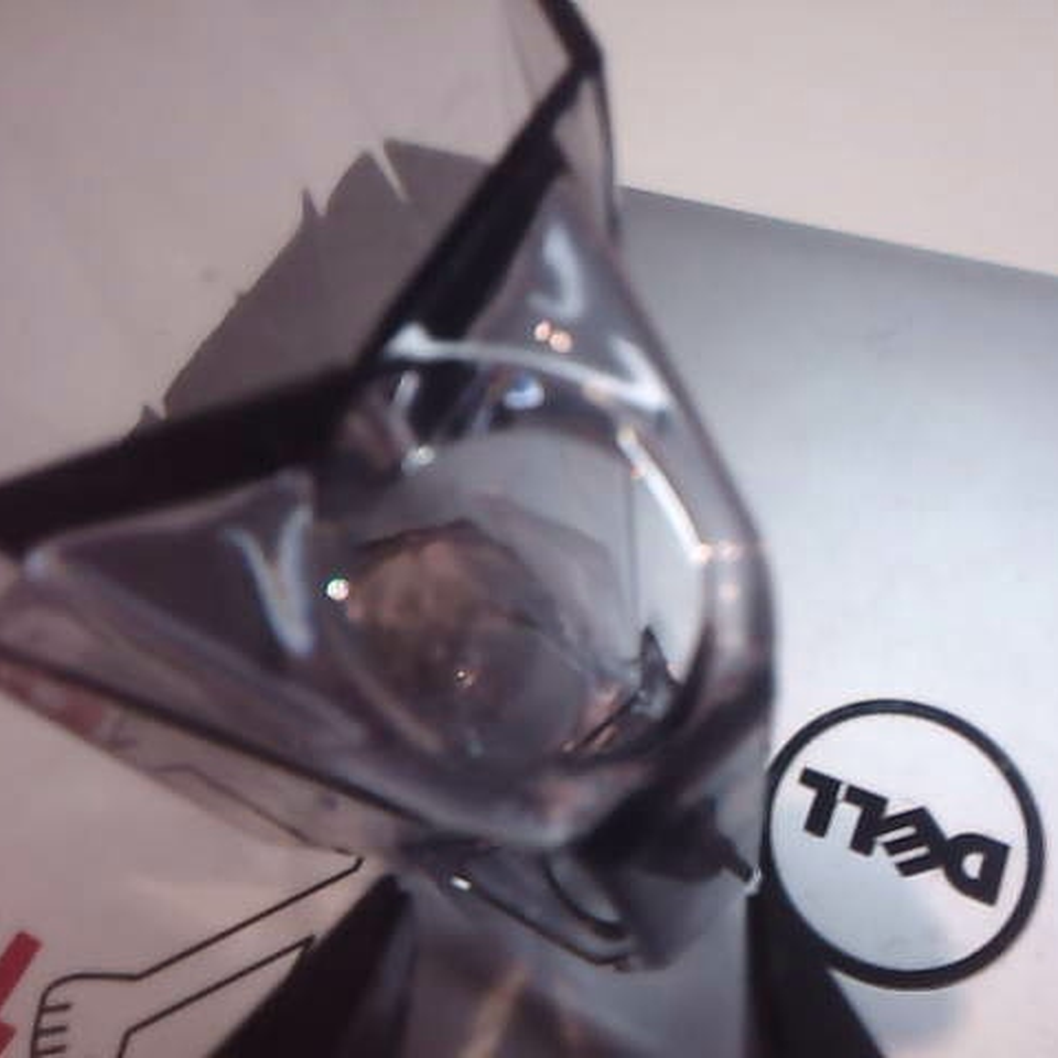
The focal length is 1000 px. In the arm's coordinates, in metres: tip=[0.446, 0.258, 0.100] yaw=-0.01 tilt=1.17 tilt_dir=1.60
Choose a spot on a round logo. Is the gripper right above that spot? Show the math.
Round logo: at (902, 836)
Spot straight below the gripper: (639, 1011)
Offset right in the image ≈ 0.037 m
Offset up in the image ≈ 0.023 m
Image right, in the arm's axes = (cos(yaw), sin(yaw)) = (cos(-0.01), sin(-0.01)) = (1.000, -0.010)
Image up, in the arm's axes = (-sin(yaw), cos(yaw)) = (0.010, 1.000)
Move = offset right × image right + offset up × image up = 0.037 × (1.000, -0.010) + 0.023 × (0.010, 1.000) = (0.037, 0.023) m
Target = tip + move = (0.446, 0.258) + (0.037, 0.023) = (0.483, 0.281) m
Distance to move = √(0.037² + 0.023²) = 0.044 m
Lined up (within 0.02 m)? 0.044 ≥ 0.02, so no
